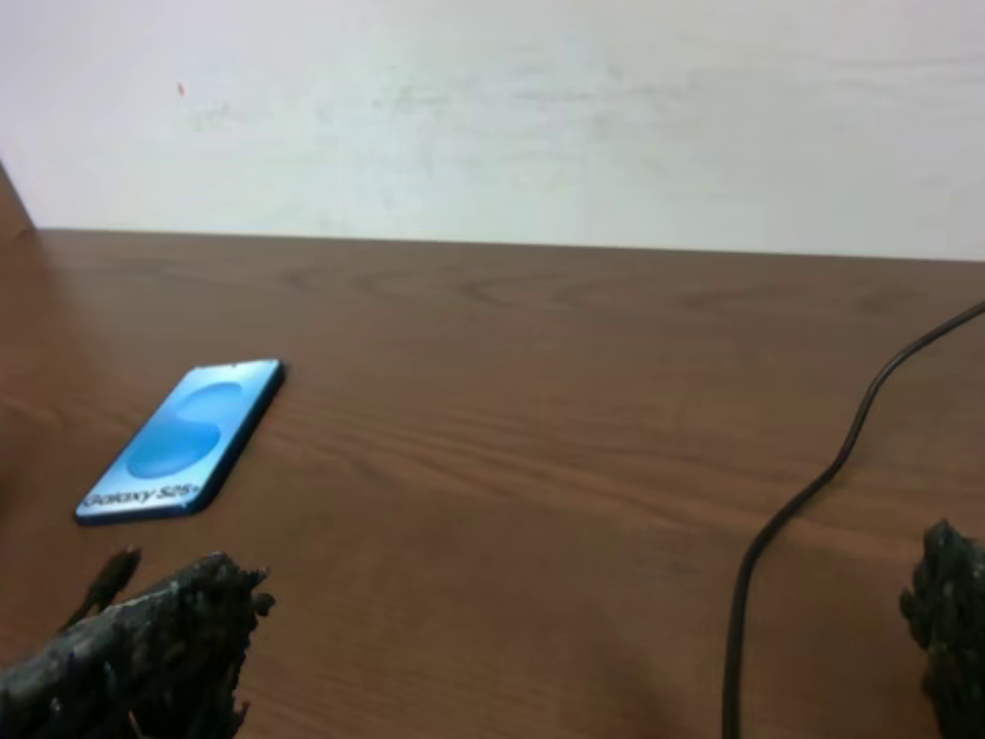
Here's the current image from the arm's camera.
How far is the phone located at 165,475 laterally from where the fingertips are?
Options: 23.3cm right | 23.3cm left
23.3cm left
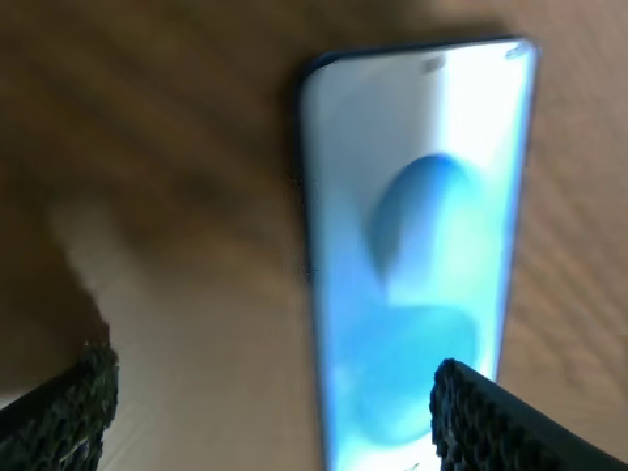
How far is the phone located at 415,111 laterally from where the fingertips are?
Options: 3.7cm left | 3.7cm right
3.7cm right
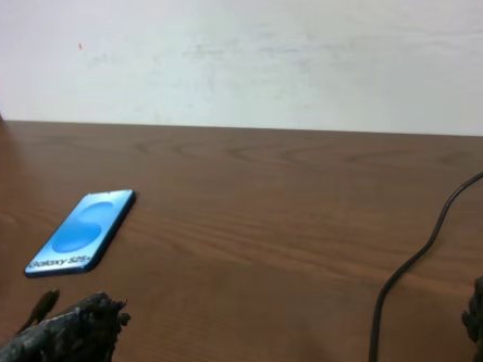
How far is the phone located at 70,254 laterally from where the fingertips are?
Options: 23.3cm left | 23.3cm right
23.3cm left
